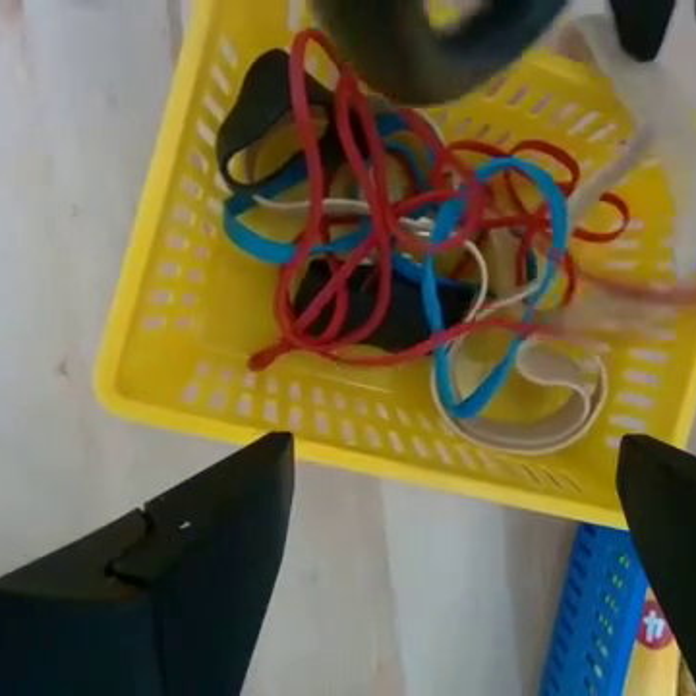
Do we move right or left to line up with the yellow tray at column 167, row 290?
left
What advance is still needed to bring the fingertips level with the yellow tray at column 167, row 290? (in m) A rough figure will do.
0.06
